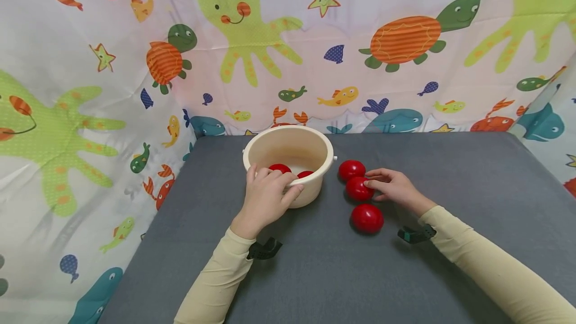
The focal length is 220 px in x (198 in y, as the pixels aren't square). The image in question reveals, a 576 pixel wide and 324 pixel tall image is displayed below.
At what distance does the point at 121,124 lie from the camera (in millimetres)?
455

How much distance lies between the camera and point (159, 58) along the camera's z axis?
56.2cm

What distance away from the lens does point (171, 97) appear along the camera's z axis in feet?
2.02

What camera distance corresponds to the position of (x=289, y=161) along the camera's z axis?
23.34 inches

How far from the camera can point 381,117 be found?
26.22 inches

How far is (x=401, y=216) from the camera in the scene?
50.1 cm

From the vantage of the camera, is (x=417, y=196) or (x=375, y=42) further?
(x=375, y=42)

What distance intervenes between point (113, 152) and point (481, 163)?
893 mm

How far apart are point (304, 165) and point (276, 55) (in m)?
0.32

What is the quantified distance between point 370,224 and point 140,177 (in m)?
0.54

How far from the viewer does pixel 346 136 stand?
28.41 inches

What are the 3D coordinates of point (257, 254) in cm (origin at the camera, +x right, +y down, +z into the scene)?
(-4.9, 17.5, 37.1)

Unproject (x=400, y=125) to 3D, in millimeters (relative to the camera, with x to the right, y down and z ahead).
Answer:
(359, -127, 687)

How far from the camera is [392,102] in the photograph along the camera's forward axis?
62.6cm

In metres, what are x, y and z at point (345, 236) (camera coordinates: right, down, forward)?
(0.131, 0.183, 0.486)

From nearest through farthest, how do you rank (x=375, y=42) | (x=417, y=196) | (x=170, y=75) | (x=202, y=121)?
(x=417, y=196), (x=375, y=42), (x=170, y=75), (x=202, y=121)

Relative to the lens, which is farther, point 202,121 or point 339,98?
point 202,121

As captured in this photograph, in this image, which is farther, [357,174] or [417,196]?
[357,174]

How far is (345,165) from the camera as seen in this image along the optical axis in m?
0.58

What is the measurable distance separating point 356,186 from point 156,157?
0.52 metres

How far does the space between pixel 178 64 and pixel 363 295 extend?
749 millimetres

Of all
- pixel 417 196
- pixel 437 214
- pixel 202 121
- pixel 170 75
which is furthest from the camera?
pixel 202 121

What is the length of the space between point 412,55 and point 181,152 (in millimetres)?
693
